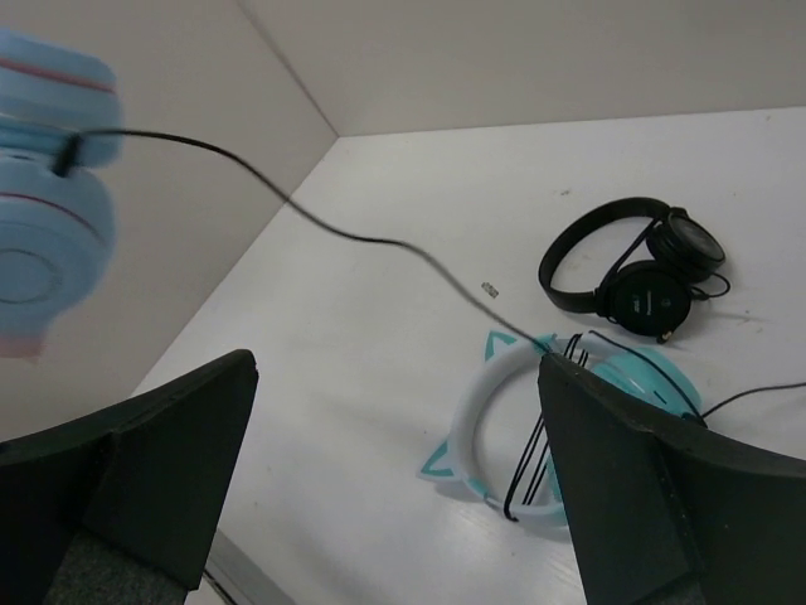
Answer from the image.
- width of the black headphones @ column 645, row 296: 5 inches
